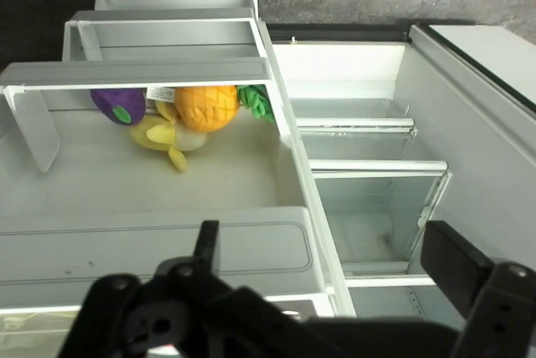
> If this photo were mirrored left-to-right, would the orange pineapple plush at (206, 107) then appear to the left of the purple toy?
Yes
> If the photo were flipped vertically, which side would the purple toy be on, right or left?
Left
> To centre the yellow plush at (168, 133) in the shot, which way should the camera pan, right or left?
Left
